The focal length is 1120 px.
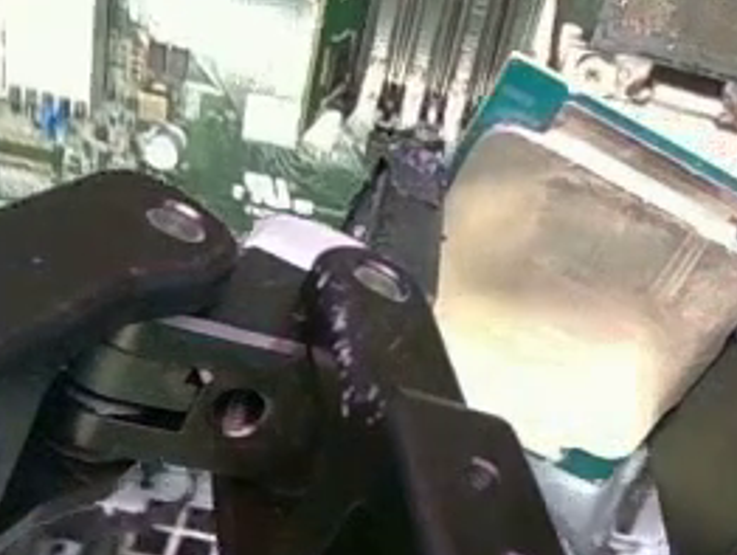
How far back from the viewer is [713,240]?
13.6 centimetres

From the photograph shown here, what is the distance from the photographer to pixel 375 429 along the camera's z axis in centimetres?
8.9

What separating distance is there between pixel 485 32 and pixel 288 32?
0.151 feet

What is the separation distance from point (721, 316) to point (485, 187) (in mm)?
36

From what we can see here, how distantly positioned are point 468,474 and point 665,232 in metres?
0.063

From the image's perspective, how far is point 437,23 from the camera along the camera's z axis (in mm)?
261

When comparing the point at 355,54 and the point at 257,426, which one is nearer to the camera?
the point at 257,426

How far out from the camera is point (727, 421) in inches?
5.39

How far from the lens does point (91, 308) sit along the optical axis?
92 mm

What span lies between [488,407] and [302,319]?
0.158 feet

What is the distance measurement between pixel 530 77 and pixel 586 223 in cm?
1.9

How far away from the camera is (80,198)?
104 millimetres

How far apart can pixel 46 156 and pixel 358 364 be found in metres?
0.216

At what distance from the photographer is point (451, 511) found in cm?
7.9

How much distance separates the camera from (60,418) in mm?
100

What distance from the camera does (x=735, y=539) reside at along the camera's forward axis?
12.3 centimetres

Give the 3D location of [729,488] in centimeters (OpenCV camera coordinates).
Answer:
(4.4, 2.5, 13.0)

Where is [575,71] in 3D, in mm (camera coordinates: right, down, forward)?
(48, -47, 258)

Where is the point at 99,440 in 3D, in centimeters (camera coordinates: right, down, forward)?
(-2.3, 1.5, 10.1)

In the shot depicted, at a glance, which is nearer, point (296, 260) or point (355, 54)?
point (296, 260)
